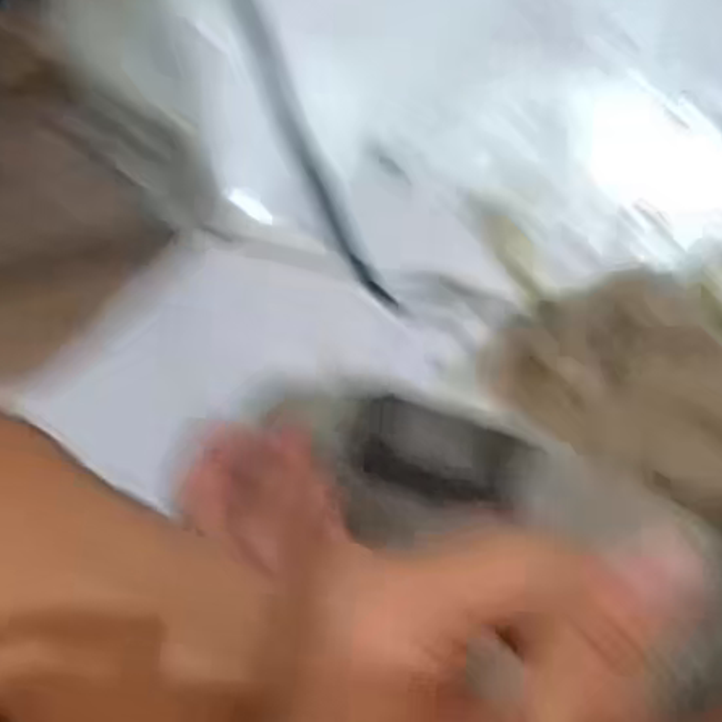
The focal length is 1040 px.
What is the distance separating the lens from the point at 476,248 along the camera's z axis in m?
0.467

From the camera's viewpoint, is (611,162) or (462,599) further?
(611,162)

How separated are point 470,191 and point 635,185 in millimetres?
72

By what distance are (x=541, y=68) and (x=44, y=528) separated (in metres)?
0.308

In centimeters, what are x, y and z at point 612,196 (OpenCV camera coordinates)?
(11.1, -7.3, 46.3)

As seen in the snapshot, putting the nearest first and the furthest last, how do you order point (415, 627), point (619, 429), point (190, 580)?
point (415, 627) → point (190, 580) → point (619, 429)

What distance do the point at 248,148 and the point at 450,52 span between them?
0.101 metres

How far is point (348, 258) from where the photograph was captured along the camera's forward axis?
18.44 inches

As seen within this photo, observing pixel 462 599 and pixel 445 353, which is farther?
pixel 445 353

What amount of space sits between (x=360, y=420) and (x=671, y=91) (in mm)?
201

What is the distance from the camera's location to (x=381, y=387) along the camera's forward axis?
1.482ft

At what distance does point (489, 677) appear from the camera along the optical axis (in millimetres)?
217

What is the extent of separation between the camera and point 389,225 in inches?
18.42

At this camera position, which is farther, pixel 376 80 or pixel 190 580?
pixel 376 80

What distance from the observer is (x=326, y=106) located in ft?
1.543

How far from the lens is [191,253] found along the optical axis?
1.549 feet

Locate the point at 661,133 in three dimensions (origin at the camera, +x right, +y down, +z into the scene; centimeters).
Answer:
(13.3, -10.1, 46.3)

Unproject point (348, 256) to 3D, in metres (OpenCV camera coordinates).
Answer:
(-0.006, -0.047, 0.468)

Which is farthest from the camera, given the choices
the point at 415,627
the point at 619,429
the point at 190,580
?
the point at 619,429

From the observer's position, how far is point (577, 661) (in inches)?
8.55

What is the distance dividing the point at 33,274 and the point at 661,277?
0.289 m

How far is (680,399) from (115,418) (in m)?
0.244

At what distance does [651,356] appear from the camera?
45.2 centimetres
